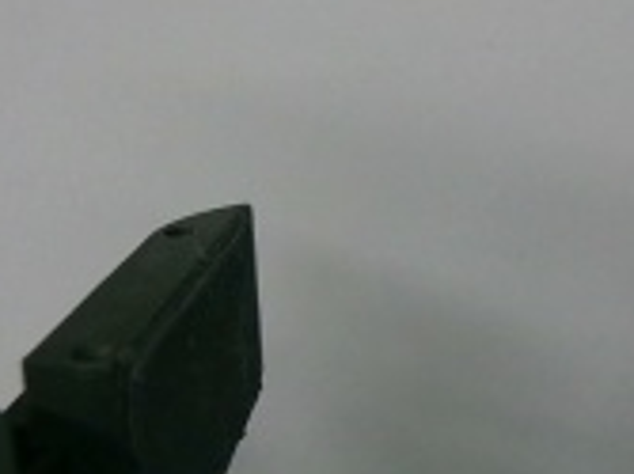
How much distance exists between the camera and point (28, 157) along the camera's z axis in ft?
0.518

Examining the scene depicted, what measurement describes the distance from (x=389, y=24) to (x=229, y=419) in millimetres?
91

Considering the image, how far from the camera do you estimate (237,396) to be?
0.304ft

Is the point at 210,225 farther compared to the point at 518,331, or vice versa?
the point at 518,331

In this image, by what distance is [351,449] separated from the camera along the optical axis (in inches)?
4.70

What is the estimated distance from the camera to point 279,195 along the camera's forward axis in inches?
5.60

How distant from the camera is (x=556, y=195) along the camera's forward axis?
5.12 inches

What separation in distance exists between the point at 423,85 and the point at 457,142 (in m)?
0.014

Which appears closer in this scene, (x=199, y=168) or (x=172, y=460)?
(x=172, y=460)

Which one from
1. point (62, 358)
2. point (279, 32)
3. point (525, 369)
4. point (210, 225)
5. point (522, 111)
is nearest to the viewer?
point (62, 358)

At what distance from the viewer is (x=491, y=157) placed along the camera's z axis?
13.6cm

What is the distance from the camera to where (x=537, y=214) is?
129mm

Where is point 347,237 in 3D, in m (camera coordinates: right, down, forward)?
(0.005, 0.000, 0.135)

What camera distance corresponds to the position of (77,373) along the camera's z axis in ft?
0.226

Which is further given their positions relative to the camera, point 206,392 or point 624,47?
point 624,47

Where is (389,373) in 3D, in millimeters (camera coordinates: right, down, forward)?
(11, 20, 123)

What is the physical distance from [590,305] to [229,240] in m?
0.059

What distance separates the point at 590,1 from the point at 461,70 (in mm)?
29

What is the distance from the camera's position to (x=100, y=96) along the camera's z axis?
161 millimetres

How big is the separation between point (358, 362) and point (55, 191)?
6.4 centimetres

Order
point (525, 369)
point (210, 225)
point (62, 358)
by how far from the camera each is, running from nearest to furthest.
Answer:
point (62, 358) < point (210, 225) < point (525, 369)

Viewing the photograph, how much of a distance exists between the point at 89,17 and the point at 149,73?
22 millimetres

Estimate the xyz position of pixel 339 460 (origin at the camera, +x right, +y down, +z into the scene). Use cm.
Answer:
(0.4, 3.2, 11.9)
